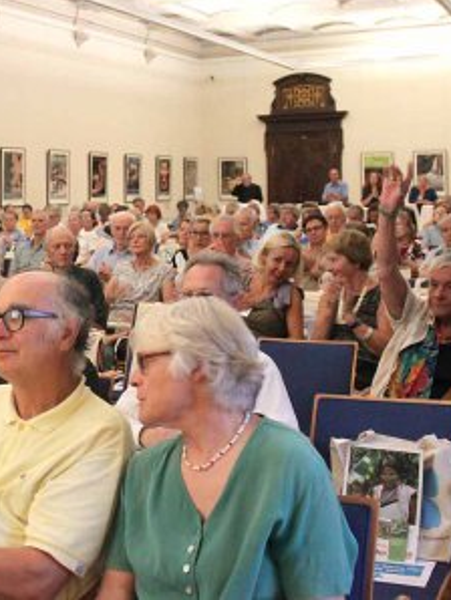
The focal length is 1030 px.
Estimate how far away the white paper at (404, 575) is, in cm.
315.0
